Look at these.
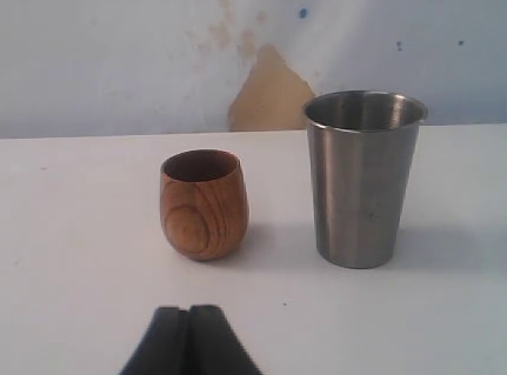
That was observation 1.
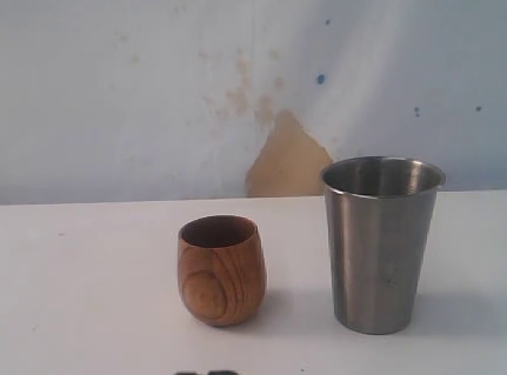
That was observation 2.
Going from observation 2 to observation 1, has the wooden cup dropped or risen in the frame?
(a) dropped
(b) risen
(b) risen
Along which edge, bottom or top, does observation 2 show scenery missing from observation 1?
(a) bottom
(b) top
(b) top
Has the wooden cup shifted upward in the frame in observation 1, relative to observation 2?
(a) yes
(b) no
(a) yes
